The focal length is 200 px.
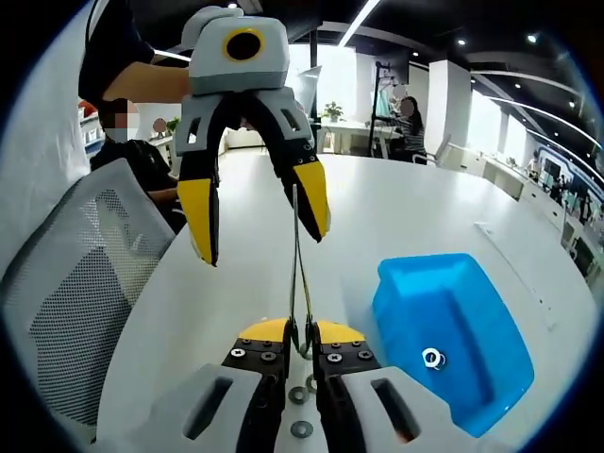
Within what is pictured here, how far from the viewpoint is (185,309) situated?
0.550 feet

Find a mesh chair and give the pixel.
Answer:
[66, 302]

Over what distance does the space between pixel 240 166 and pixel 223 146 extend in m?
4.124

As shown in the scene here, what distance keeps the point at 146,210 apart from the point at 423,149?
8.066 ft

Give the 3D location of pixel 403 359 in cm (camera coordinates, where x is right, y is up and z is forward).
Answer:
(7.0, -9.0, 10.5)

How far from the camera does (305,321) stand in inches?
6.62

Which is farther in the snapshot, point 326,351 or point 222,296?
point 222,296

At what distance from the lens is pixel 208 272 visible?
0.698ft

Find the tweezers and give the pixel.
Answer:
[294, 265]

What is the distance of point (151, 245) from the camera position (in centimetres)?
23.1

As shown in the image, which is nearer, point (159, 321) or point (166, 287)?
point (159, 321)

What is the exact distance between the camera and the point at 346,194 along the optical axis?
394mm

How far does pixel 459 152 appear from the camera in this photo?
2466mm

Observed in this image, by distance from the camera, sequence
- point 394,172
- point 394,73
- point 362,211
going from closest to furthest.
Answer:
point 362,211, point 394,172, point 394,73

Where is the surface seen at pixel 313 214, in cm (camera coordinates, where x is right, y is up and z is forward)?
(0.6, 1.0, 11.6)

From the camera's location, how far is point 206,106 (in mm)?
110

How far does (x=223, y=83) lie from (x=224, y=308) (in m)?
0.196

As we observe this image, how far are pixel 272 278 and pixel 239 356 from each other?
0.481 ft

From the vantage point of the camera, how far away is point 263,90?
0.126 meters
